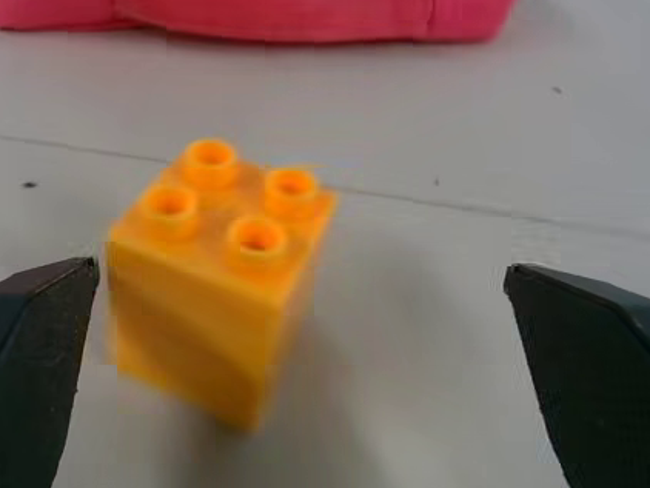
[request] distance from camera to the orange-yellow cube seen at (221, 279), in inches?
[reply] Roughly 4.0 inches.
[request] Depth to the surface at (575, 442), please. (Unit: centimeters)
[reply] Roughly 8.3 centimeters.
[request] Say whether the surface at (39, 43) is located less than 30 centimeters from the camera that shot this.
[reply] Yes.
